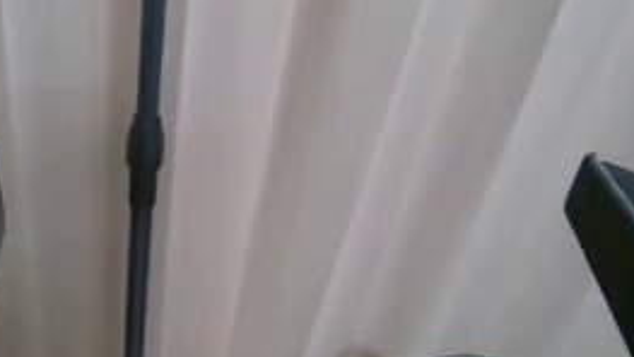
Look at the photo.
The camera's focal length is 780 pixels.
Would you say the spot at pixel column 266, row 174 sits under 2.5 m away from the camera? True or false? true
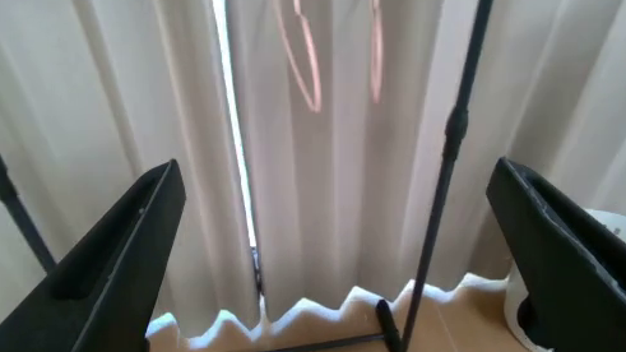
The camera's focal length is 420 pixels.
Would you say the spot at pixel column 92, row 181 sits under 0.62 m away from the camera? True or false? false
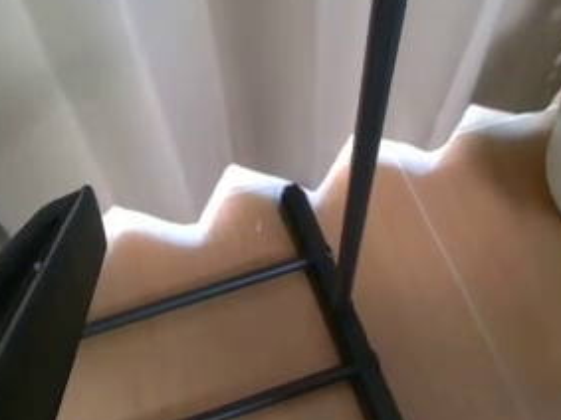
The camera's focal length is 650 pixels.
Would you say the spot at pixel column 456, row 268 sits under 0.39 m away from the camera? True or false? false
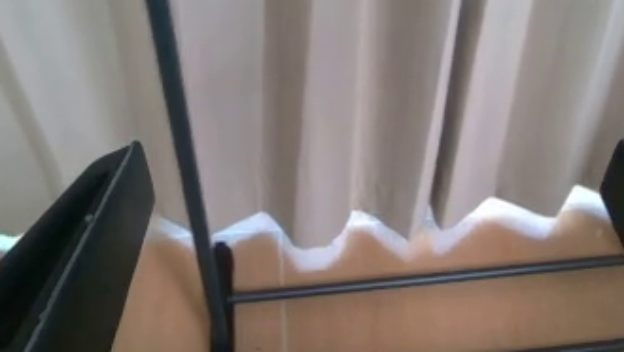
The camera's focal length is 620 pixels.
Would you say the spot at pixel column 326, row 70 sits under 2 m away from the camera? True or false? true
